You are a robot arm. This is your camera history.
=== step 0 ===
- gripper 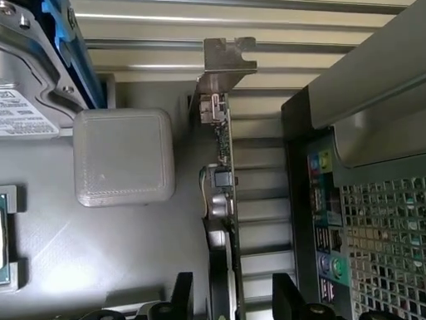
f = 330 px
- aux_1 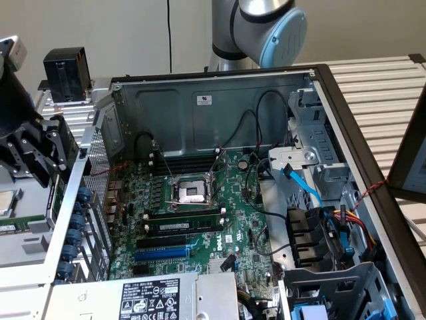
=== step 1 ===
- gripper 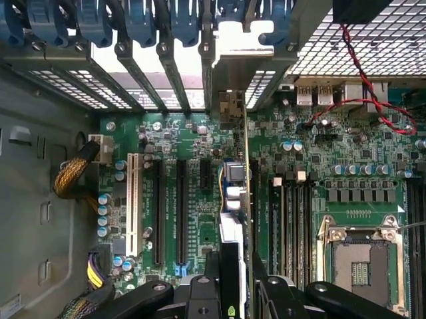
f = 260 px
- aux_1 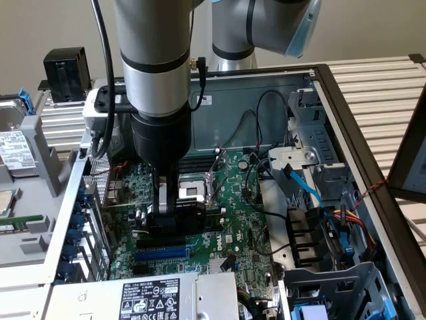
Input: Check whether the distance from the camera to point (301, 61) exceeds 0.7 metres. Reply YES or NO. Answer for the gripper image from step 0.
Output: NO.
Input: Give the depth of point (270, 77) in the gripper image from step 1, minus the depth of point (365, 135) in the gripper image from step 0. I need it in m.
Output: -0.042 metres.
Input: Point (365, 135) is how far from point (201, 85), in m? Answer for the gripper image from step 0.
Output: 0.111 metres.
